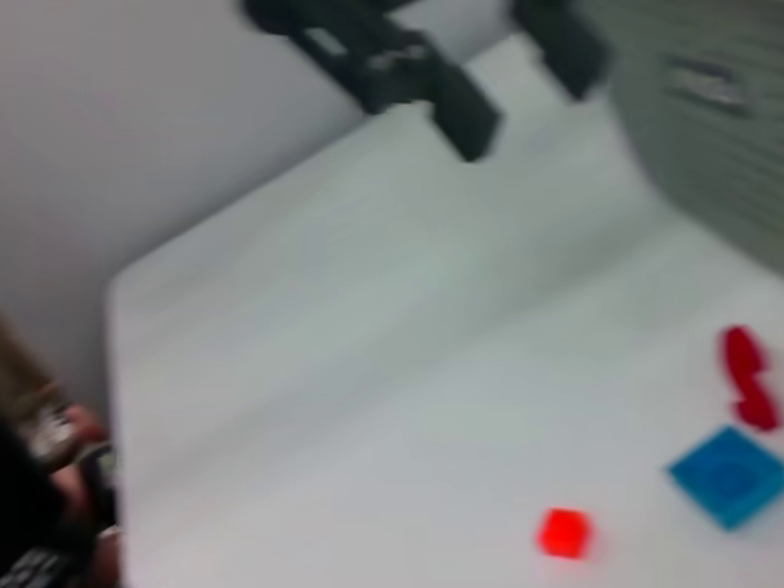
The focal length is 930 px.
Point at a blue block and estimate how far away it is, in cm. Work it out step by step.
Location: (734, 476)
Opposite edges: (701, 444), (763, 506)
Apparent span = √((763 - 701)² + (506 - 444)²) = 88 px
True span ≈ 3.2 cm
Distance from the camera = focal length · true span / apparent span = 930 · 3.2 / 88 = 33.8 cm
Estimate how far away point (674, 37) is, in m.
0.370
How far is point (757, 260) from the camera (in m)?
0.432
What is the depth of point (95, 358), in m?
0.840
